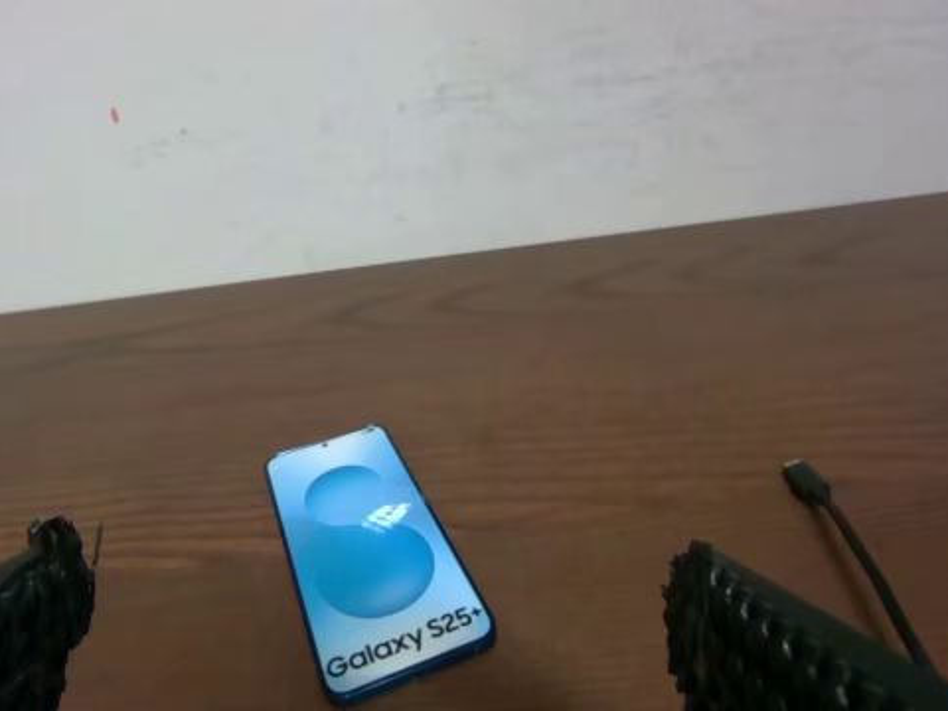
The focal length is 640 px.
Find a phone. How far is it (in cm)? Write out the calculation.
Location: (397, 613)
Opposite edges: (298, 585), (441, 528)
Span in the image = √((441 − 298)² + (585 − 528)²) = 154 px
True span ≈ 7.2 cm
Depth = focal length × true span / span in the image = 640 × 7.2 / 154 = 29.9 cm
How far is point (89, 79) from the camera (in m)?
0.52
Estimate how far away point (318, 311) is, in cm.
54.5
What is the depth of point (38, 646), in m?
0.09
